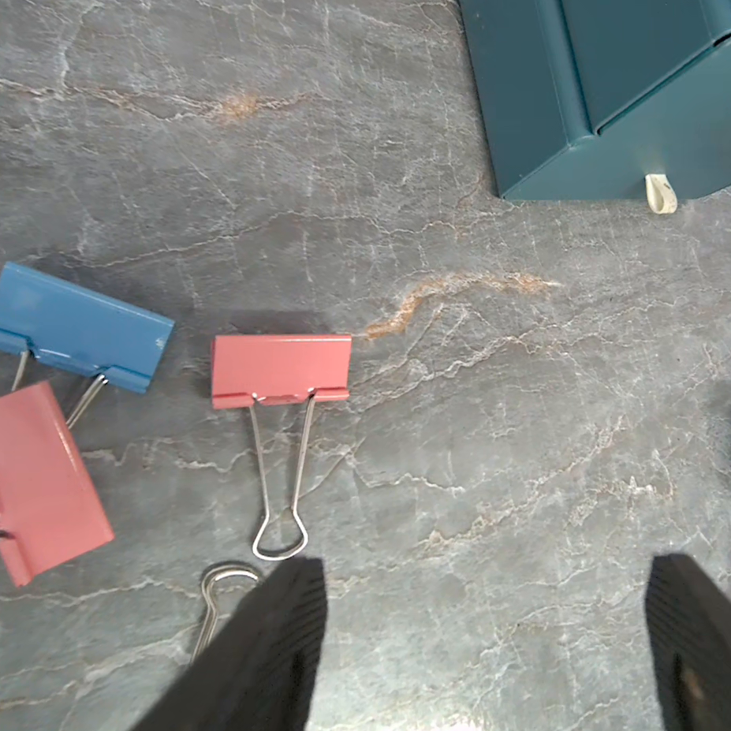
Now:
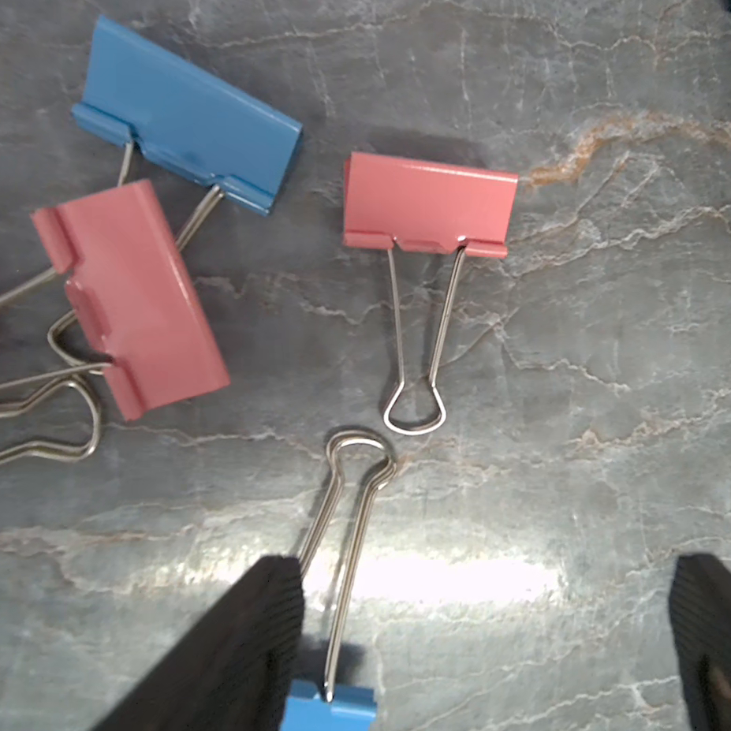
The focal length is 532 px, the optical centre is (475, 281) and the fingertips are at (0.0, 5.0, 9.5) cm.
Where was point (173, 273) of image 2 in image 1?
[66, 452]
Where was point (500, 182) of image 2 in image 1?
[338, 342]
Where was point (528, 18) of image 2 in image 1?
[355, 217]
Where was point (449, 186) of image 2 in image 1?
[298, 350]
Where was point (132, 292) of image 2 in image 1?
[27, 474]
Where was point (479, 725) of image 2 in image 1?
out of view
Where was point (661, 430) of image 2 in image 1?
[495, 520]
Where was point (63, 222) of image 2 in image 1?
out of view
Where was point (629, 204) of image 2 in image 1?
[447, 343]
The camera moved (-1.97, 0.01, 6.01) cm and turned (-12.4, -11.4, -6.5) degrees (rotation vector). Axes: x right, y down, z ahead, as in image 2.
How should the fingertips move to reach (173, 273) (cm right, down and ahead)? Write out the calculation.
Match in image 1: (66, 452)
Lens distortion: small
Without the rotation = (66, 452) rotated by (12.4, 11.4, 6.5) degrees = (216, 285)
Shift in x = 216 − 173 = 43 px
Pixels from centre = 216 − 475 = -259 px
Depth = (focal length × move right − pixels from centre × move ahead) / shift = (532 × (-1.97) − (-259) × 6.01) / 43 = (-1048.04 − (-1556.59)) / 43 = 508.55 / 43 = 11.8 cm
Right of the camera = (x − centre x) × depth / focal length = (173 − 475) × 11.8 / 532 = -6.7 cm
Down from the camera = (y − centre y) × depth / focal length = (273 − 281) × 11.8 / 532 = -0.2 cm
From the fingertips = (right, down, depth) − fingertips = (-6.7, -0.2, 11.8) − (0.0, 5.0, 9.5) = (-6.7, -5.2, 2.3) cm
Between the fingers? no
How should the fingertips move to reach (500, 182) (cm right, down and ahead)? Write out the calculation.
Match in image 1: (338, 342)
Lens distortion: small
Without the rotation = (338, 342) rotated by (12.4, 11.4, 6.5) degrees = (447, 217)
Shift in x = 447 − 500 = -53 px
Pixels from centre = 447 − 475 = -28 px
Depth = (focal length × move right − pixels from centre × move ahead) / shift = (532 × (-1.97) − (-28) × 6.01) / (-53) = (-1048.04 − (-168.28)) / (-53) = -879.76 / (-53) = 16.6 cm
Right of the camera ≈ 0.8 cm
Down from the camera ≈ -2.9 cm
From the fingertips = (right, down, depth) − fingertips = (0.8, -2.9, 16.6) − (0.0, 5.0, 9.5) = (0.8, -7.9, 7.1) cm
Between the fingers? no
